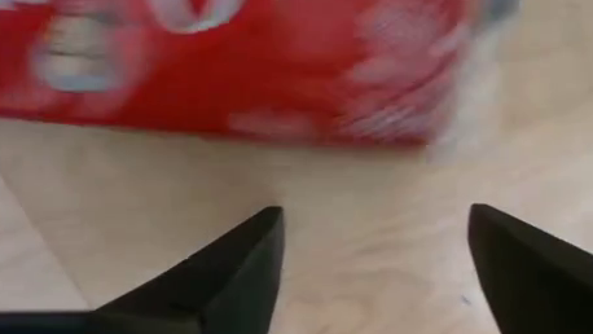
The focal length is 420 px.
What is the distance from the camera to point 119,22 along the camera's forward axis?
2.96 inches

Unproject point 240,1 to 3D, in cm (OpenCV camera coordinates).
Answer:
(-1.0, -3.1, 7.9)

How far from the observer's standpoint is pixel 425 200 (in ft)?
0.416

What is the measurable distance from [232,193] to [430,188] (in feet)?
0.196

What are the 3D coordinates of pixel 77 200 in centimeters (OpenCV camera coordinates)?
(-4.8, 0.7, 9.8)

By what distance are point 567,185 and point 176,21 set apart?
142 millimetres

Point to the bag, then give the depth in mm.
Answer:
(197, 26), 78 mm

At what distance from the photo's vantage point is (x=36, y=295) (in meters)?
0.102

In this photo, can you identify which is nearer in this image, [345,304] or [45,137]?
[45,137]

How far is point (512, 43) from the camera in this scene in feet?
0.385

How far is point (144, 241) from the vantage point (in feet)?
0.345

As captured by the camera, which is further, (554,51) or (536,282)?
(554,51)

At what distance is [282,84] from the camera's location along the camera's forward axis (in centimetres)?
8.7

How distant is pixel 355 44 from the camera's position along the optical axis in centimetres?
8.8

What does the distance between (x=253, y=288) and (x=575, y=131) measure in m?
0.123

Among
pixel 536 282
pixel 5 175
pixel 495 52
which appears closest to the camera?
pixel 536 282

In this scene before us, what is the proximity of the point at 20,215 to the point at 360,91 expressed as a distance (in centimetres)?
7.8

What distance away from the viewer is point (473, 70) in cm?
11.7
